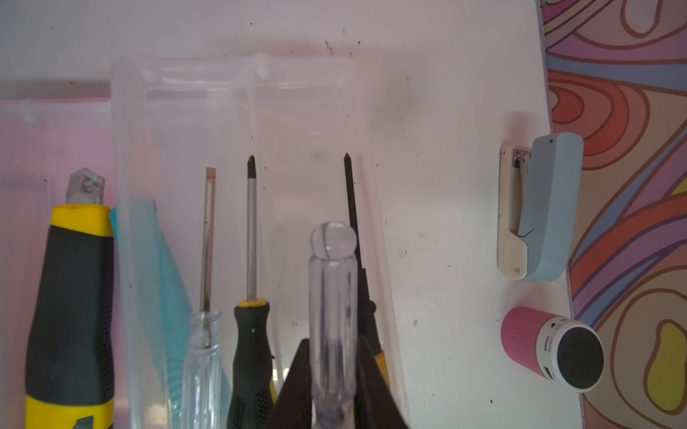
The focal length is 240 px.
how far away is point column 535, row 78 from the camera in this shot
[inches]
12.9 inches
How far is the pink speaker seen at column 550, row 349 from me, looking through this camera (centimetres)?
22.9 centimetres
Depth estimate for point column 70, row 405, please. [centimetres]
13.2 centimetres
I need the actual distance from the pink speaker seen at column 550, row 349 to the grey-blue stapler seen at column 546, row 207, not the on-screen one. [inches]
5.0 inches
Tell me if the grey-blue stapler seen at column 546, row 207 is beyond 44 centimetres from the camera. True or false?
false
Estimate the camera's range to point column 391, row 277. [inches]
10.5 inches
